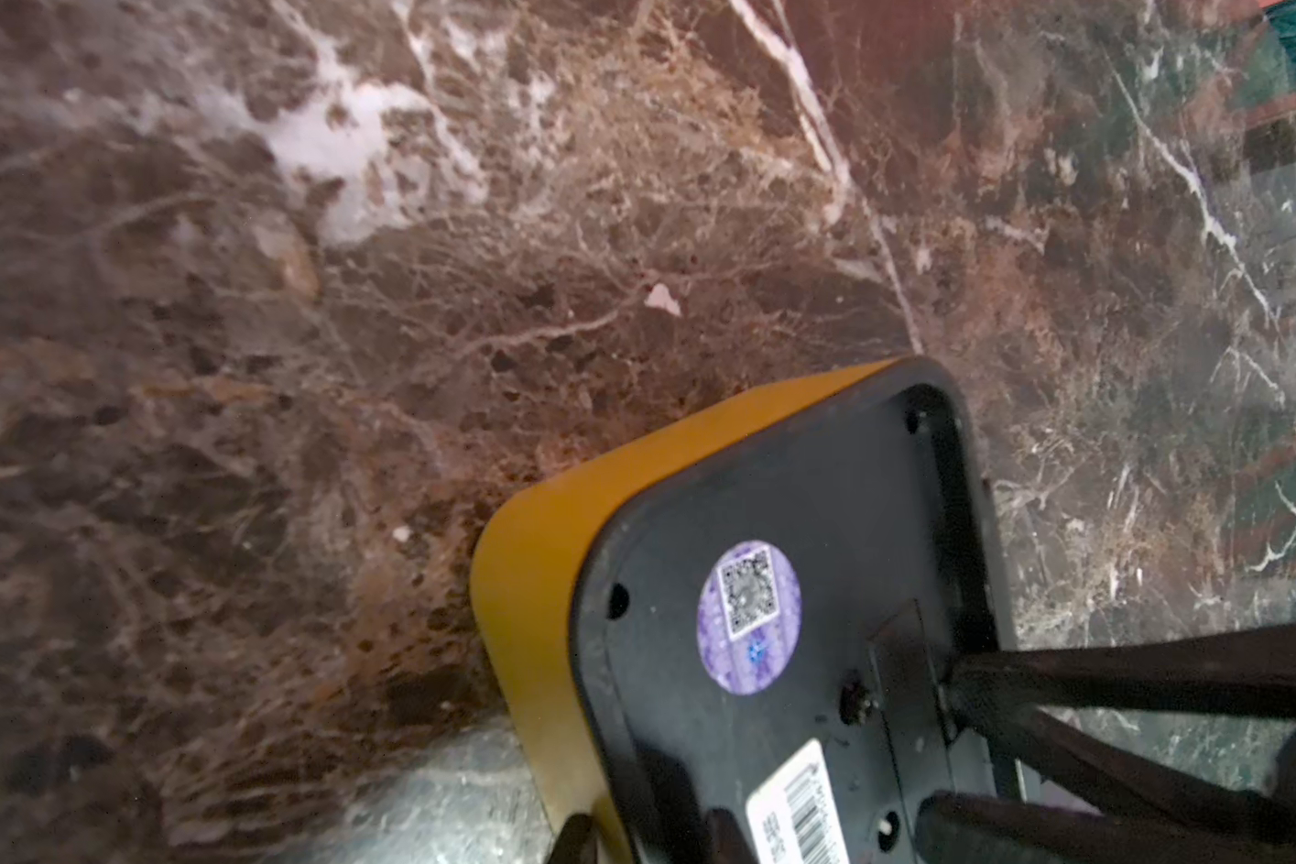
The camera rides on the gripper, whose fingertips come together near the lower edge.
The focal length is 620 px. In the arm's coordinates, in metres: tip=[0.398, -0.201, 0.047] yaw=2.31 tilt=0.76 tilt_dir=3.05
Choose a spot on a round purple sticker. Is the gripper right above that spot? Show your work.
Round purple sticker: pixel (747, 608)
Where the gripper would land: (644, 844)
Offset right in the picture ≈ 0.016 m
Offset up in the picture ≈ 0.033 m
Picture right, in the arm's axes = (cos(yaw), sin(yaw)) = (cos(2.31), sin(2.31)) = (-0.674, 0.739)
Picture up, in the arm's axes = (-sin(yaw), cos(yaw)) = (-0.739, -0.674)
Move = offset right · picture right + offset up · picture up = 0.016 · (-0.674, 0.739) + 0.033 · (-0.739, -0.674) = (-0.035, -0.010) m
New position = tip + move = (0.398, -0.201) + (-0.035, -0.010) = (0.363, -0.211) m
Length of the move = √((-0.035)² + (-0.010)²) = 0.036 m
Lined up (within 0.02 m)? 0.036 ≥ 0.02, so no
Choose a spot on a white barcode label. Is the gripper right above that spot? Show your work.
White barcode label: pixel (790, 806)
Where the gripper would land: (644, 844)
Offset right in the picture ≈ 0.028 m
Offset up in the picture ≈ -0.001 m
Picture right, in the arm's axes = (cos(yaw), sin(yaw)) = (cos(2.31), sin(2.31)) = (-0.674, 0.739)
Picture up, in the arm's axes = (-sin(yaw), cos(yaw)) = (-0.739, -0.674)
Move = offset right · picture right + offset up · picture up = 0.028 · (-0.674, 0.739) + (-0.001) · (-0.739, -0.674) = (-0.018, 0.021) m
New position = tip + move = (0.398, -0.201) + (-0.018, 0.021) = (0.380, -0.180) m
Length of the move = √((-0.018)² + 0.021²) = 0.028 m
Lined up (within 0.02 m)? 0.028 ≥ 0.02, so no
